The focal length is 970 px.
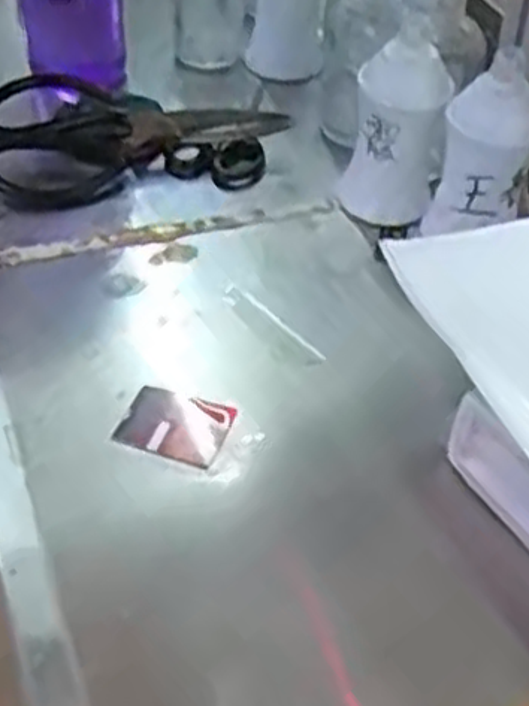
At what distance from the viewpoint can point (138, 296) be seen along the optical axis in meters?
0.56

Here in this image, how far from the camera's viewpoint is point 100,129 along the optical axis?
650mm

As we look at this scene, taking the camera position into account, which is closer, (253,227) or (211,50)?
(253,227)

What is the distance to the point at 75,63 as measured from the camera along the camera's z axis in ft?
2.27

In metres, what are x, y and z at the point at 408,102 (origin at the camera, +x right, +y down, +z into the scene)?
(0.082, -0.142, 0.561)

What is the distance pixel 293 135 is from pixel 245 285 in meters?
0.14

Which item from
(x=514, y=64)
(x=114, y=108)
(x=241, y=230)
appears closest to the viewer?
(x=514, y=64)

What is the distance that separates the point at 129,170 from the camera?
0.63 metres

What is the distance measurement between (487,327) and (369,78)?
7.79 inches

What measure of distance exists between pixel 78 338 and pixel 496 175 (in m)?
0.26

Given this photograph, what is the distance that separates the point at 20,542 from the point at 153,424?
0.317ft

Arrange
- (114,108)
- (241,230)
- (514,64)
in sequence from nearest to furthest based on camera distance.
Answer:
(514,64) < (241,230) < (114,108)

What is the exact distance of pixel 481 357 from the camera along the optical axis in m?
0.42

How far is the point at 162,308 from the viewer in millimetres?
548

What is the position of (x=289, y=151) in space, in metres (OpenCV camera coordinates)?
(0.016, -0.132, 0.652)

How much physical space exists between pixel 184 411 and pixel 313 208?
191mm

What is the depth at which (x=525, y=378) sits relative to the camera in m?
0.42

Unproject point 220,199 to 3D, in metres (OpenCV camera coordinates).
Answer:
(-0.028, -0.098, 0.630)

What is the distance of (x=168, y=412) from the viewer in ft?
1.59

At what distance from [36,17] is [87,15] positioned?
37 millimetres

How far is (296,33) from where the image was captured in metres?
0.72

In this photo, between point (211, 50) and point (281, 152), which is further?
point (211, 50)

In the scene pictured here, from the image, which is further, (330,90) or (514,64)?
(330,90)
